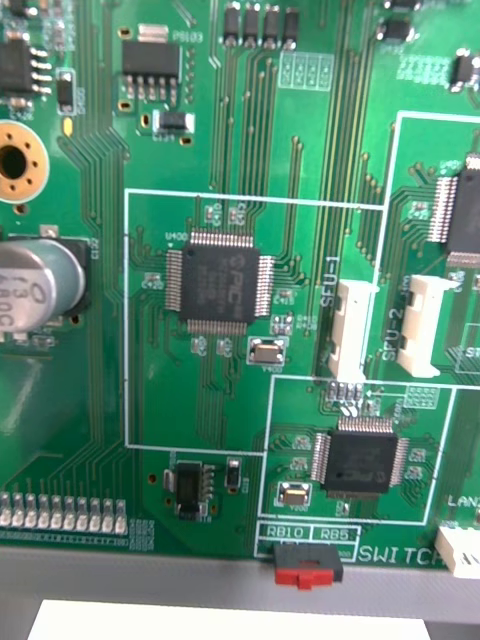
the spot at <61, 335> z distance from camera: 5.3 cm.
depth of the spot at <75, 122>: 4.7 cm.
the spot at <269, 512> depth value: 6.0 cm.
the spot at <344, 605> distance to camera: 6.5 cm.
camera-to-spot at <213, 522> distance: 6.1 cm.
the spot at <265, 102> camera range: 4.6 cm.
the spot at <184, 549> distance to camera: 6.2 cm.
